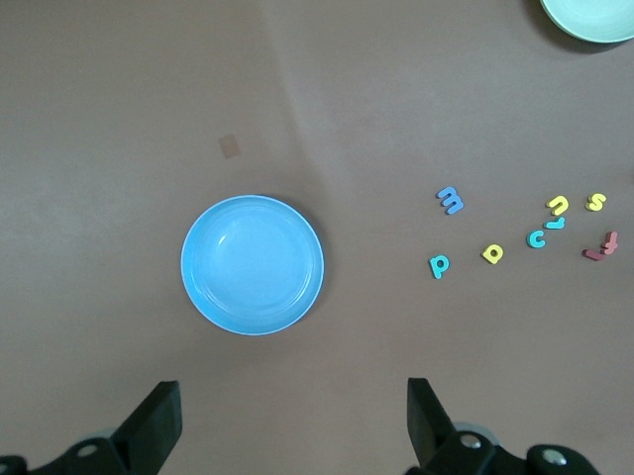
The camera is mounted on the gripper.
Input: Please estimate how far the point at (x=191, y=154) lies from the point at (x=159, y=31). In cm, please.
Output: 16.7
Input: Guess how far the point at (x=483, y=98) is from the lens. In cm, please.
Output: 52.6
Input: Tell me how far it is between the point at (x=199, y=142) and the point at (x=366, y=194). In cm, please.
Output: 24.2
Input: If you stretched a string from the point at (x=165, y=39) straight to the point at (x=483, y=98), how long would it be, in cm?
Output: 44.0
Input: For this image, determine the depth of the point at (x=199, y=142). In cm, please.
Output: 53.1
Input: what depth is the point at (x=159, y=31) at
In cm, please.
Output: 51.1
